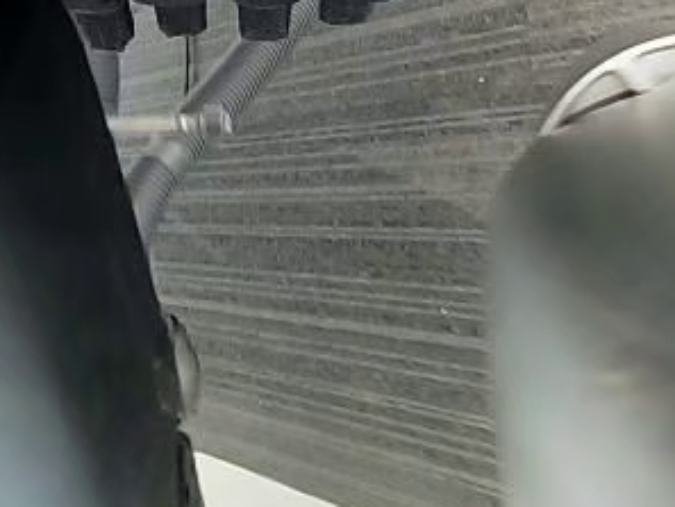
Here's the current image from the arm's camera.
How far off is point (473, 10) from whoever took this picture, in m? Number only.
0.694
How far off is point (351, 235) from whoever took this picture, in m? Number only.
0.851
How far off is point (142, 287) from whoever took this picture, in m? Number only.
0.074
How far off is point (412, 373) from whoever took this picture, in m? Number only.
0.850
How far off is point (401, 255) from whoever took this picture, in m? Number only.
0.817
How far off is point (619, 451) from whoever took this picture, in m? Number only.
0.213
